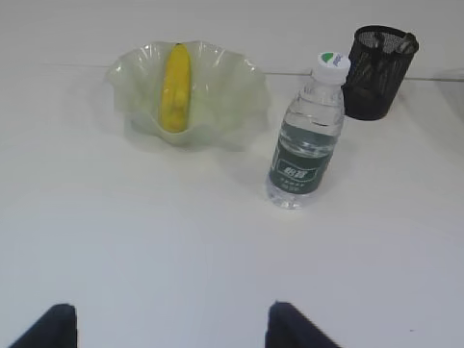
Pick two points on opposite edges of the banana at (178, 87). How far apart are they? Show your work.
Actual size ≈ 3.8 cm
Edges: (163, 86), (190, 89)
Size in the image = √((190 − 163)² + (89 − 86)²) = 27 px
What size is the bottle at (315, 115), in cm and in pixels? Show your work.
Actual size ≈ 17.8 cm
Edges: (281, 207), (339, 53)
Size in the image = √((339 − 281)² + (207 − 53)²) = 165 px
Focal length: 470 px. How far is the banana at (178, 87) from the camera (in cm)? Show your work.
Distance from the camera = focal length × actual size / size in the image = 470 × 3.8 / 27 = 66.1 cm
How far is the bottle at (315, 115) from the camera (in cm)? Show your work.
Distance from the camera = focal length × actual size / size in the image = 470 × 17.8 / 165 = 50.7 cm
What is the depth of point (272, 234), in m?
0.53
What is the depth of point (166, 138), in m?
0.60
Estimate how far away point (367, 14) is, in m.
0.91
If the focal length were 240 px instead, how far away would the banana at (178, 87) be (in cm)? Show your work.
Distance from the camera = focal length × actual size / size in the image = 240 × 3.8 / 27 = 33.8 cm
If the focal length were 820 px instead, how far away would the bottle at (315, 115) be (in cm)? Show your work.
Distance from the camera = focal length × actual size / size in the image = 820 × 17.8 / 165 = 88.5 cm
